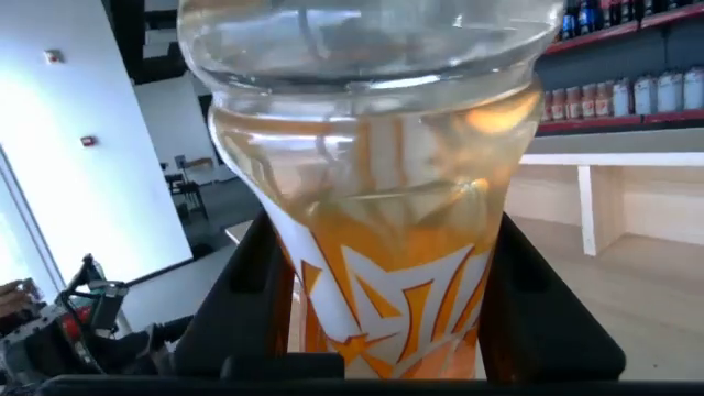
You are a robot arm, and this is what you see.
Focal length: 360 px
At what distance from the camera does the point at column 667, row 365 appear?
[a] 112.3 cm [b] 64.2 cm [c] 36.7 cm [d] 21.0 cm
[c] 36.7 cm
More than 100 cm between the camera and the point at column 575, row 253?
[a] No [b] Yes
[a] No
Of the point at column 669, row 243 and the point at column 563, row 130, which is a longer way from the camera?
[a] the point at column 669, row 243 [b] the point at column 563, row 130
[b] the point at column 563, row 130
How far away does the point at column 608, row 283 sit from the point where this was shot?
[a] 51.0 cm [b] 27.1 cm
[a] 51.0 cm
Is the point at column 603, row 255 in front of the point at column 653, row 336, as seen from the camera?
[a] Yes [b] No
[b] No
